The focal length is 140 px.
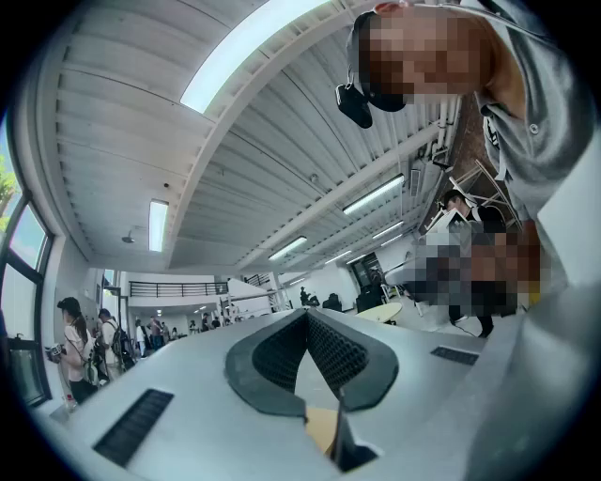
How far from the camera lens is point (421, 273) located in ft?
0.563

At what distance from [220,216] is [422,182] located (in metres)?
3.982

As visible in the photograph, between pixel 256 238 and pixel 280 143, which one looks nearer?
pixel 280 143

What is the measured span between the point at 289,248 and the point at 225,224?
1404mm

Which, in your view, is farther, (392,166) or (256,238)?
(256,238)

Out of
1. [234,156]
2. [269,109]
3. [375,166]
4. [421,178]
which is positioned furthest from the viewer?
[421,178]

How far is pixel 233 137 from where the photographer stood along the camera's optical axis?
3.653 feet

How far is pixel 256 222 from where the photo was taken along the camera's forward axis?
2.461m

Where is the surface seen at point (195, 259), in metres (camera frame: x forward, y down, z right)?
(2.828, 0.478, -2.507)

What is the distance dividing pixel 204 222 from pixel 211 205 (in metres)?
0.423

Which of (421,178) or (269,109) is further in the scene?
(421,178)

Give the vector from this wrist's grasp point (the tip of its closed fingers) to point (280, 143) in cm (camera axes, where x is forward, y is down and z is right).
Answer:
(122.7, -108.1, -25.5)

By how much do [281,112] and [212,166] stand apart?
0.907 m

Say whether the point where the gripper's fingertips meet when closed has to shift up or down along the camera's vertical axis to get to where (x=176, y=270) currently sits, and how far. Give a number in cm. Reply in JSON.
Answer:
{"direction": "down", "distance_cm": 65.5}

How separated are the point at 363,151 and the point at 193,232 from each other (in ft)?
9.734

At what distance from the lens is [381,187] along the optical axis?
6.683 ft

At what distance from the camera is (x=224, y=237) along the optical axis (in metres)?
2.540

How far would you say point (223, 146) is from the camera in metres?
1.147

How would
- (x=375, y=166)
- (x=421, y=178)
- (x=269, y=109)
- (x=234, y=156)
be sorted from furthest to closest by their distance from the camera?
1. (x=421, y=178)
2. (x=375, y=166)
3. (x=234, y=156)
4. (x=269, y=109)

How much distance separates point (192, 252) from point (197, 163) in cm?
224.7

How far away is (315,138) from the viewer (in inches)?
54.89

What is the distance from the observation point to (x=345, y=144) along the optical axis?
60.87 inches

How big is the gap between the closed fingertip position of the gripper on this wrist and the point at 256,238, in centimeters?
302.8

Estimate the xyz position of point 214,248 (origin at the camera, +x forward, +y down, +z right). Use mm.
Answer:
(2724, 196, -1887)

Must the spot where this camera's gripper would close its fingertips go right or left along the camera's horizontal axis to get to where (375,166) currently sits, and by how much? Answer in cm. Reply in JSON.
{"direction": "right", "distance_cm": 109.4}

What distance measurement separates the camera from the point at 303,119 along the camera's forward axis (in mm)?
1167

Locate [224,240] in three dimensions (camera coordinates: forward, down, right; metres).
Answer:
(2.621, 0.015, -1.568)
